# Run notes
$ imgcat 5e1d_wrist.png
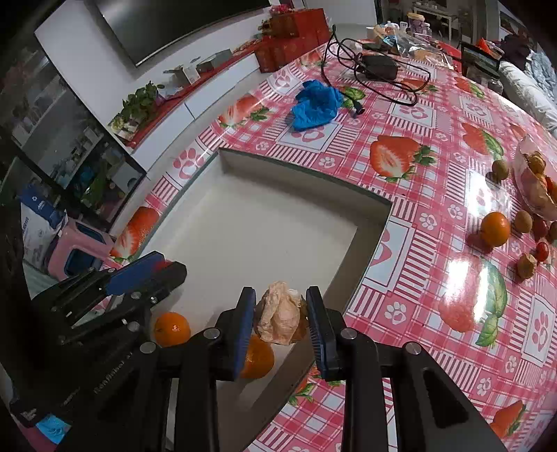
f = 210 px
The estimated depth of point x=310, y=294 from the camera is 10 cm.
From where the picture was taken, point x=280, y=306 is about 10 cm away.
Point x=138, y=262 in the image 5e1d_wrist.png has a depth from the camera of 14 cm.
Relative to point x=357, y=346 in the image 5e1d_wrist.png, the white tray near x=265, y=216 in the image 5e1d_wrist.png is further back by 15 cm.
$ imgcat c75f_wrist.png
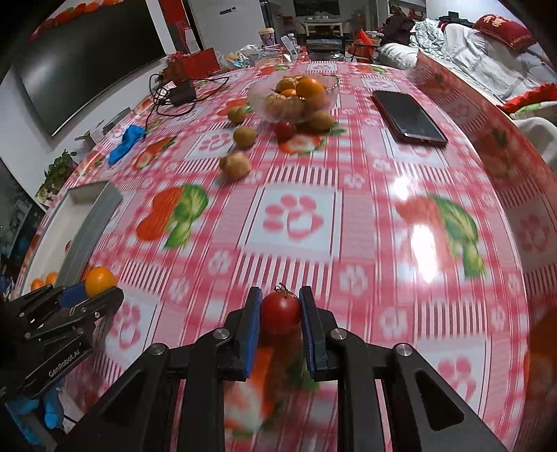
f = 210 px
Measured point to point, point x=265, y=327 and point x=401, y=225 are 12 cm apart.
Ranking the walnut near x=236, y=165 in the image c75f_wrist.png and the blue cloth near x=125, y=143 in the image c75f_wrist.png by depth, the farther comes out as the blue cloth.
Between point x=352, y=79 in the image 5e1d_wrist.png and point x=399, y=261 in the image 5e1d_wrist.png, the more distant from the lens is point x=352, y=79 in the image 5e1d_wrist.png.
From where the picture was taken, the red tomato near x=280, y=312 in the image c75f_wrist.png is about 10 cm away.
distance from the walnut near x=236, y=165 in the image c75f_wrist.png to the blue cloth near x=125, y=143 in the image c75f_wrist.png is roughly 35 cm
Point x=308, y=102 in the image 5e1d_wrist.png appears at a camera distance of 28 cm.
